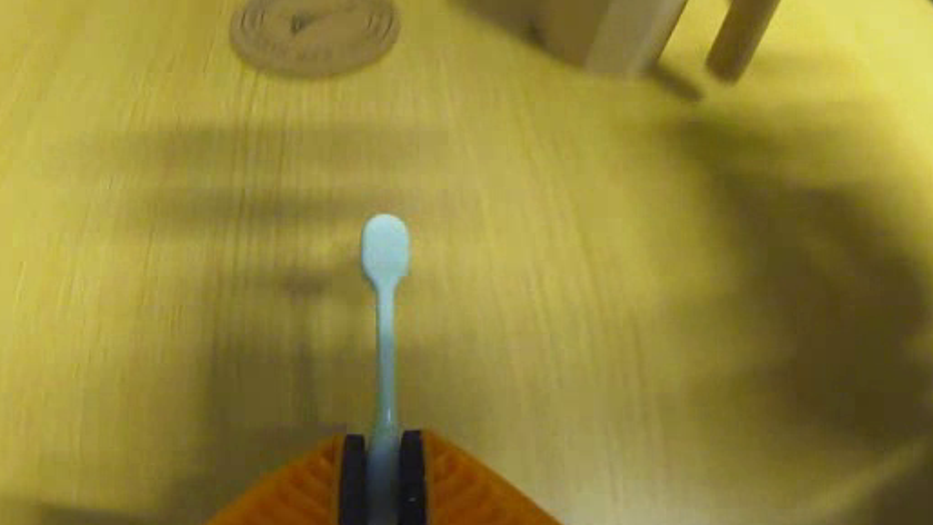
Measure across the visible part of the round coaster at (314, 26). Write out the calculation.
Physical size ~ 9.4 cm
Opposite edges: (231, 29), (398, 29)
Size in pixels = 398 - 231 = 167 px
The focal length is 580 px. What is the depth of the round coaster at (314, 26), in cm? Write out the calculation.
Distance from the camera = focal length * physical size / size in pixels = 580 * 9.4 / 167 = 32.6 cm
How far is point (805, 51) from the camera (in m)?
0.341
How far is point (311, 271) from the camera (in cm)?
21.7
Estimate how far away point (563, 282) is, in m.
0.219
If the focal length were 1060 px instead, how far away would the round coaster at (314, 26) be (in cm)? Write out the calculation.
Distance from the camera = focal length * physical size / size in pixels = 1060 * 9.4 / 167 = 59.7 cm
